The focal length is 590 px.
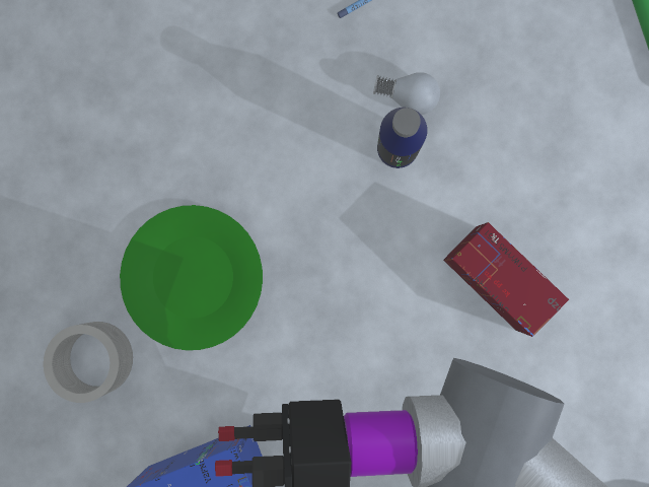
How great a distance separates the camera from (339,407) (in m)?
0.54

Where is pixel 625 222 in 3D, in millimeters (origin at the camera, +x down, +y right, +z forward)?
(-27, 392, 763)

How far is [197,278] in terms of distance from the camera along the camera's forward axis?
78.7 cm

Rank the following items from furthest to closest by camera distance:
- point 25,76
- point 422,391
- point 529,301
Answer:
point 25,76, point 422,391, point 529,301

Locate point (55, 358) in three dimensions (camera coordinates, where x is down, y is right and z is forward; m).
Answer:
(0.149, -0.348, 0.756)

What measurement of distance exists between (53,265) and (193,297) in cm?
20.1

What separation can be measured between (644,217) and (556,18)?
0.29 metres

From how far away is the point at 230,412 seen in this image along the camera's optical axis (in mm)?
781

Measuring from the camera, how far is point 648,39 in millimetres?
755

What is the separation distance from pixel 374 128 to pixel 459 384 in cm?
39.3

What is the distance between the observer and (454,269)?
0.76 metres

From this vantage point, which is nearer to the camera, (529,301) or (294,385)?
(529,301)

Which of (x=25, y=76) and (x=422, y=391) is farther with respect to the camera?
(x=25, y=76)

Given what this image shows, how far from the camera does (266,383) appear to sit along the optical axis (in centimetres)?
78.0

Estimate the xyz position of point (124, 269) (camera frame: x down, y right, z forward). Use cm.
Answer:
(3.5, -26.8, 78.3)

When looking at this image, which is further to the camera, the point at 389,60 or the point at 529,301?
the point at 389,60

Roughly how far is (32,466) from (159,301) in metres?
0.28

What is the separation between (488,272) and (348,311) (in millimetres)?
191

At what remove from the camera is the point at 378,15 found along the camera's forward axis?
79.3 cm

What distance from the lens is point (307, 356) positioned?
77.8cm

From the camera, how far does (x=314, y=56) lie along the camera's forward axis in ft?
2.61

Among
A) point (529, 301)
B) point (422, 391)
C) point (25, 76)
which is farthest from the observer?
point (25, 76)
